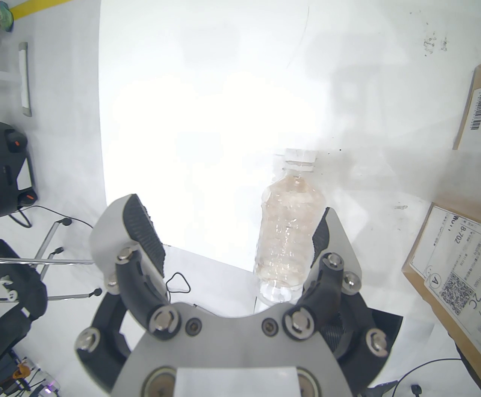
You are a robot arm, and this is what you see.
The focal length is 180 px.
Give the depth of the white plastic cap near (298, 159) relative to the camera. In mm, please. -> 175 millimeters
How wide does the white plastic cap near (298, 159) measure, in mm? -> 20 millimeters
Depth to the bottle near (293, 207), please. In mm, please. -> 185 millimeters
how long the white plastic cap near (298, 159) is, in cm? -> 2.9 centimeters
